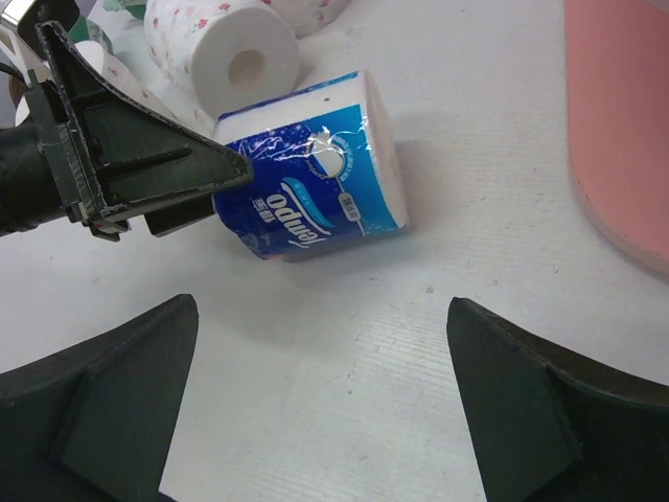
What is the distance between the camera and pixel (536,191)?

Around 31.4 cm.

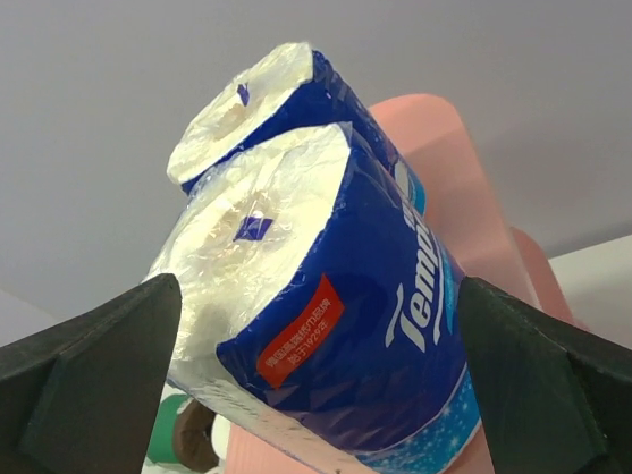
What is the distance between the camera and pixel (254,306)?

Around 13.8 cm.

